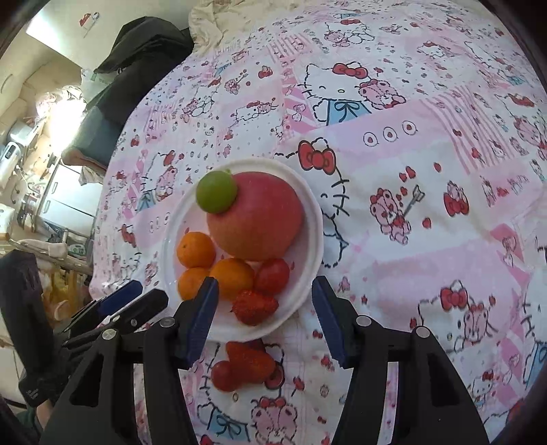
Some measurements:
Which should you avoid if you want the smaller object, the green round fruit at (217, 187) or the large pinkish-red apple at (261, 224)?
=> the large pinkish-red apple
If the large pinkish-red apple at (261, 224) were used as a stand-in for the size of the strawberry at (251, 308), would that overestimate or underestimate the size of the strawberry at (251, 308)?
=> overestimate
